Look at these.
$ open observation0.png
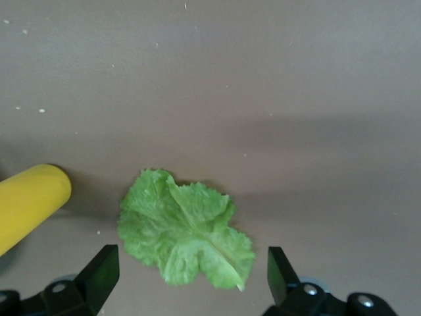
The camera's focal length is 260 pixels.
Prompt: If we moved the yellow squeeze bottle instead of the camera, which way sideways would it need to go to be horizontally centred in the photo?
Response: right

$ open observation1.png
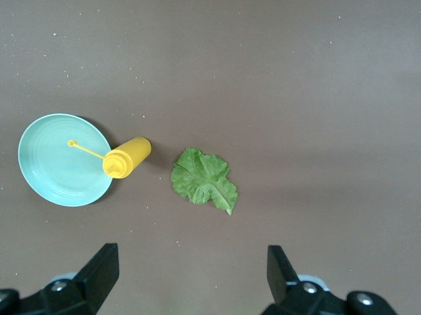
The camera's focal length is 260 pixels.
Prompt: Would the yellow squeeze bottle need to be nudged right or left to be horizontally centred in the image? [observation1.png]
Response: right

